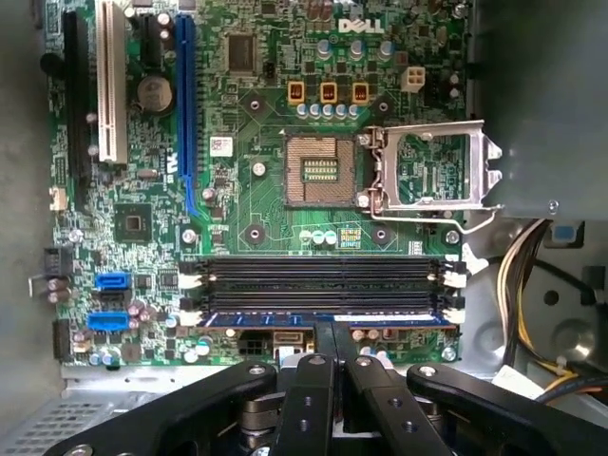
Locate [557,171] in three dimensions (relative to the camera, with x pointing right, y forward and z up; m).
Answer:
(0.106, 0.156, 0.026)

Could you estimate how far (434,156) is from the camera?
22.2 centimetres

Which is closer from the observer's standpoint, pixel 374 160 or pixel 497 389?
pixel 497 389

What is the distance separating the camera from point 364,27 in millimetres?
216

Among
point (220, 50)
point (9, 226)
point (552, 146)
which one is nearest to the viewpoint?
point (552, 146)

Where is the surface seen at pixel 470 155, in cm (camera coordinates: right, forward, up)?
(9.0, 20.3, 4.2)

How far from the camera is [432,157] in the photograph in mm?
222

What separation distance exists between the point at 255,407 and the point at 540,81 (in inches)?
7.08

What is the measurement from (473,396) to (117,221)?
0.667ft

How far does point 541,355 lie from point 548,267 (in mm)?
55

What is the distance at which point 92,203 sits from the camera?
22.0 centimetres

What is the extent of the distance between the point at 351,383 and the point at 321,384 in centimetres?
1.1

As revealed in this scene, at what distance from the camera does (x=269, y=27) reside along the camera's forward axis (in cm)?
21.5

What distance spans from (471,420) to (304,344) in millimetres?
128

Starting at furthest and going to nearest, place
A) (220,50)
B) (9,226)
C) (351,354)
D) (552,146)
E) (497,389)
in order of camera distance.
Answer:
(220,50) → (9,226) → (552,146) → (351,354) → (497,389)

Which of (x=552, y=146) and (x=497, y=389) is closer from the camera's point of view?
(x=497, y=389)

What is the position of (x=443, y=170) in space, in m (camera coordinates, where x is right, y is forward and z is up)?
(0.082, 0.223, 0.037)

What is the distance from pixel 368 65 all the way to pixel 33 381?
0.260 meters

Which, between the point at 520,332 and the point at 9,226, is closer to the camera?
the point at 9,226

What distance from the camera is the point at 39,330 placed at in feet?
0.689

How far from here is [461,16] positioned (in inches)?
8.52

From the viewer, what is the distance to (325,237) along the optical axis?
0.221 m

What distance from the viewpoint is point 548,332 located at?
0.795 feet
